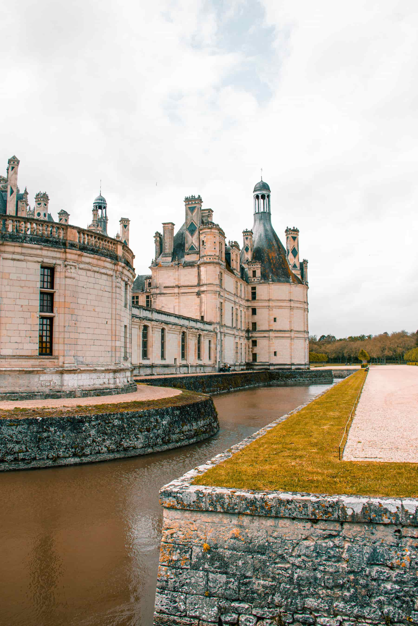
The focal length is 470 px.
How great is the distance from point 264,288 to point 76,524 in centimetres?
5649

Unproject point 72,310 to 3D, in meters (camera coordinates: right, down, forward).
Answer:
(-5.02, -0.08, 17.09)

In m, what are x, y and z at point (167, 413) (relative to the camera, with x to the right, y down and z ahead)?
(-1.36, 3.28, 15.23)

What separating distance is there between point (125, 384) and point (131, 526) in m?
11.3

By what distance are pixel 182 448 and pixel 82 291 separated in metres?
7.03

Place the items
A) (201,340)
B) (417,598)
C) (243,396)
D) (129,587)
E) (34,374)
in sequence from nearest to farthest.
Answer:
(417,598)
(129,587)
(34,374)
(243,396)
(201,340)

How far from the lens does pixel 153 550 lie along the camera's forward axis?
7.76 meters

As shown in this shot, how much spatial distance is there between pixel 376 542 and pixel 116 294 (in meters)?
15.7

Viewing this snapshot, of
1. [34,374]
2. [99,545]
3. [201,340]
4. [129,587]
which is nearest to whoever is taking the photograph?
[129,587]

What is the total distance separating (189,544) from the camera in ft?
18.7

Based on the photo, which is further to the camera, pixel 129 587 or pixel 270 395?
pixel 270 395

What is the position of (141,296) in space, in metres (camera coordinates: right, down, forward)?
(-8.14, -1.98, 56.28)

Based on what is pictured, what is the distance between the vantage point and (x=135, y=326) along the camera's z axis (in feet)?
106

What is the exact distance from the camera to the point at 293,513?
5.45 m

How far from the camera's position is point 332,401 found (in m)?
19.9

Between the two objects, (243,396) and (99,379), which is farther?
(243,396)

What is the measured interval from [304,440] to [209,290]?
39610 millimetres

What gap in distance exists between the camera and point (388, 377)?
42.6m

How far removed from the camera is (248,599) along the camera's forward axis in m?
5.39

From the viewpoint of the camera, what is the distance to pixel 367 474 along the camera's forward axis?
6.75m

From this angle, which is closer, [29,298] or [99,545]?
[99,545]

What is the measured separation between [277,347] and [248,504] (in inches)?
2306

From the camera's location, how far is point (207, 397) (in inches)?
751
